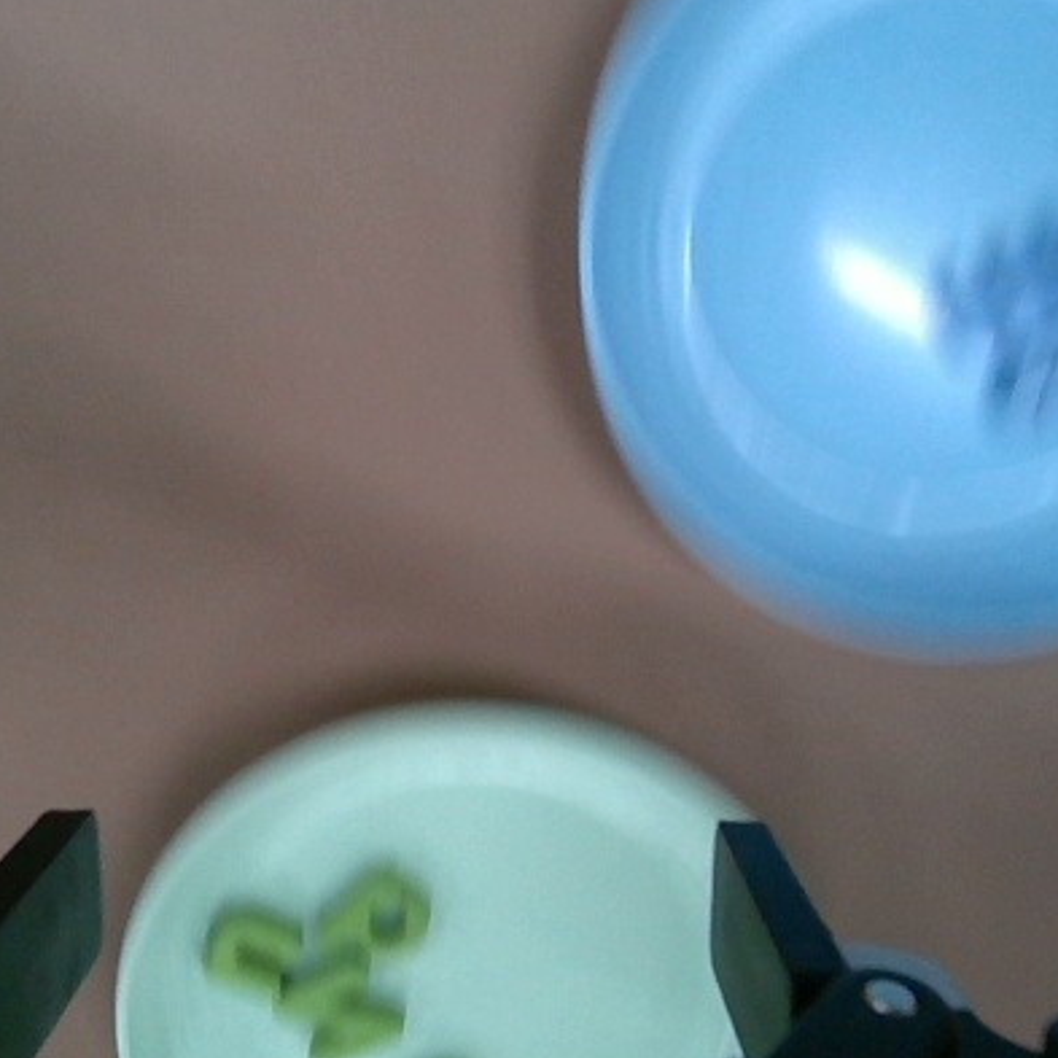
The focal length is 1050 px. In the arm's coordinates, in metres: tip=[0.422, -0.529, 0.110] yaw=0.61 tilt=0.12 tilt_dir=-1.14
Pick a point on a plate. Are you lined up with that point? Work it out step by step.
Plate: at (553, 833)
Spot straight below the gripper: (442, 631)
Offset right in the image ≈ 0.028 m
Offset up in the image ≈ -0.055 m
Image right, in the arm's axes = (cos(yaw), sin(yaw)) = (cos(0.61), sin(0.61)) = (0.820, 0.573)
Image up, in the arm's axes = (-sin(yaw), cos(yaw)) = (-0.573, 0.820)
Move = offset right × image right + offset up × image up = 0.028 × (0.820, 0.573) + (-0.055) × (-0.573, 0.820) = (0.054, -0.029) m
Goal = tip + move = (0.422, -0.529) + (0.054, -0.029) = (0.476, -0.558) m
Length of the move = √(0.054² + (-0.029)²) = 0.061 m
Lined up (within 0.02 m)? 0.061 ≥ 0.02, so no
